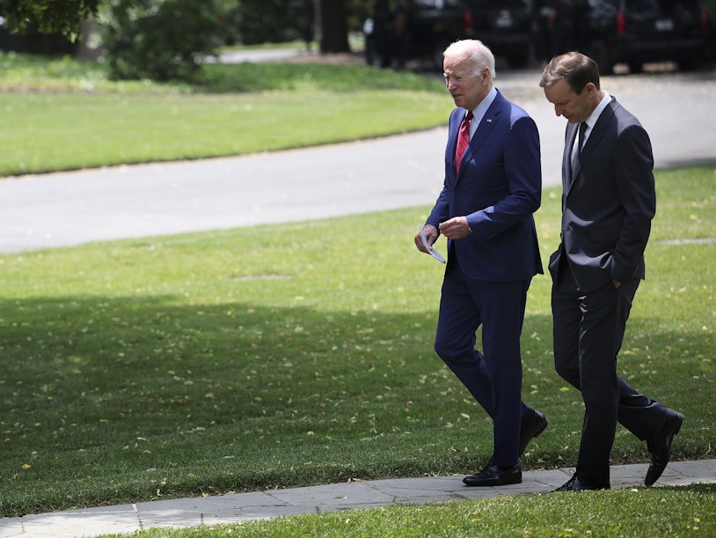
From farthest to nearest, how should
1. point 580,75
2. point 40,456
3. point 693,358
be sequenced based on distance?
point 693,358 > point 40,456 > point 580,75

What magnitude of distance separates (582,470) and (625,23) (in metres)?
47.2

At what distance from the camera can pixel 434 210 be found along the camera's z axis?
12367 millimetres

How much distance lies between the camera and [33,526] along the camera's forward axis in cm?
1073

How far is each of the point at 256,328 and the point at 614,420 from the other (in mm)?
9134

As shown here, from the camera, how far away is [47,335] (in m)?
19.9

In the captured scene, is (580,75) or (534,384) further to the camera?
(534,384)

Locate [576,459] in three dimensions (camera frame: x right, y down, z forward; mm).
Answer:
(1095, 952, 12695)

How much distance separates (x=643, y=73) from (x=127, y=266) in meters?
37.1

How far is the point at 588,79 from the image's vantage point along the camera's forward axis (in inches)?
419

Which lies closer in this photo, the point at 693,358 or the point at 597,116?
the point at 597,116

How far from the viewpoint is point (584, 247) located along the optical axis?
10.8 meters

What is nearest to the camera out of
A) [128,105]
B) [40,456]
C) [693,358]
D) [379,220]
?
[40,456]

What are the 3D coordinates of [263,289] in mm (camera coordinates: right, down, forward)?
(-847, 181, 22704)

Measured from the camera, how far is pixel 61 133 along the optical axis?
4644 centimetres

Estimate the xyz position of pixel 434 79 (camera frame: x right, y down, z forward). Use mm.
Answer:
(1902, -4726, 63307)

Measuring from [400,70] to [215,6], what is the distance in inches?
325

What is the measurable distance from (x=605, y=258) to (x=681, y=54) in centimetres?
4998

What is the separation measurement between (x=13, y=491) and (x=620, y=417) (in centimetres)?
290

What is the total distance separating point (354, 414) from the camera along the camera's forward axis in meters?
15.2

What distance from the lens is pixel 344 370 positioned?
17.3 metres

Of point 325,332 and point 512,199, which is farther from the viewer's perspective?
point 325,332

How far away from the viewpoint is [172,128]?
47657mm
